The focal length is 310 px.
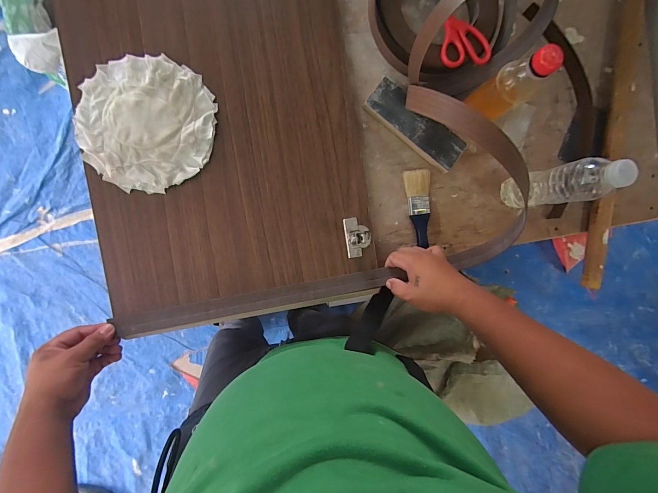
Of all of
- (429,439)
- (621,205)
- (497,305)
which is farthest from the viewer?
(621,205)

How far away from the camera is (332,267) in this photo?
0.49 m

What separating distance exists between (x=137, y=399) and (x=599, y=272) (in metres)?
1.48

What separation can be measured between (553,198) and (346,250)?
1.025 ft

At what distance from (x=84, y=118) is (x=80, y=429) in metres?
1.26

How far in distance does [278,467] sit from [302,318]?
2.982 ft

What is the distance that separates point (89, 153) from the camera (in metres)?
0.43

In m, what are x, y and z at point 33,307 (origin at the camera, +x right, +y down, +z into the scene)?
(-1.081, 0.222, 1.139)

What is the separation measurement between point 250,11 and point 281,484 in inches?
22.51

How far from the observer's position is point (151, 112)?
0.43 meters

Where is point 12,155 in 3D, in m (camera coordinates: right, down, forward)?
(-1.134, -0.326, 1.114)

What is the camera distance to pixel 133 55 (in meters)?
0.44

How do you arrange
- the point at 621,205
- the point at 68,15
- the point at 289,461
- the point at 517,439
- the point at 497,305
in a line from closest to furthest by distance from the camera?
the point at 289,461
the point at 497,305
the point at 68,15
the point at 621,205
the point at 517,439

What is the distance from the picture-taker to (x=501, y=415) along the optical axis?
2.505ft

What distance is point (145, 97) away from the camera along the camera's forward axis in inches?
17.02

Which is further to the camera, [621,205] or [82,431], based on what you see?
[82,431]

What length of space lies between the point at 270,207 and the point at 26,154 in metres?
1.22

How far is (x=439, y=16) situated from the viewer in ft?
1.18

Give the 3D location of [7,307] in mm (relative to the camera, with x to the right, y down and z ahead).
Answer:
(-1155, 218, 1117)

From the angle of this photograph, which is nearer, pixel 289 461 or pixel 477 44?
pixel 289 461

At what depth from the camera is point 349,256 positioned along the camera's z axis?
0.49 m

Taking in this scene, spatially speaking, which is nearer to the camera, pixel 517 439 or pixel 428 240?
pixel 428 240

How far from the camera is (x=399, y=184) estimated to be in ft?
1.71
